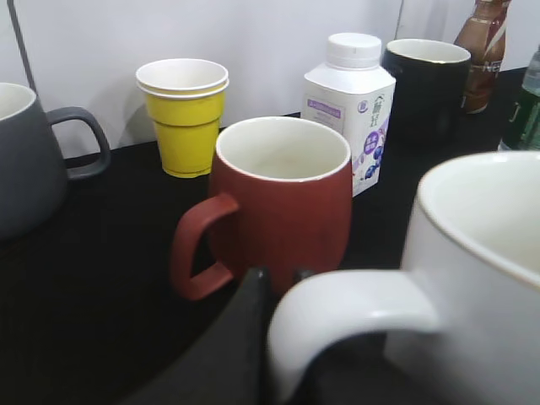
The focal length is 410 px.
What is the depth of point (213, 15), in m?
0.380
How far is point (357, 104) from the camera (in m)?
0.291
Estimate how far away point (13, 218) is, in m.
0.265
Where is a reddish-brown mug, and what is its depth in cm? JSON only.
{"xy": [283, 203], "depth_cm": 20.8}
